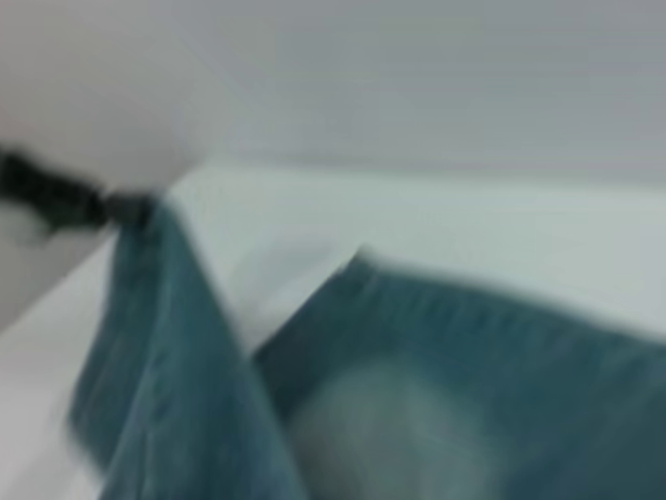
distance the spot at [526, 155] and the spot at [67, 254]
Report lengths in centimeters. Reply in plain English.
The straight-line distance between the spot at [526, 155] and the spot at [67, 254] is 80 centimetres.
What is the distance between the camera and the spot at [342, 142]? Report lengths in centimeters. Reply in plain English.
Looking through the camera, the spot at [342, 142] is about 68 centimetres away.
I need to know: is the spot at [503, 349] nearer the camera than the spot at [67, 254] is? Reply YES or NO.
YES
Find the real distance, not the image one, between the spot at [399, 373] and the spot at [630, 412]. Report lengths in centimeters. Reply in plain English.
A straight line from the spot at [399, 373] to the spot at [630, 412] would be 14 centimetres long.
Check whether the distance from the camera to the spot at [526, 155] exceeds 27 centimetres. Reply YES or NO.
YES
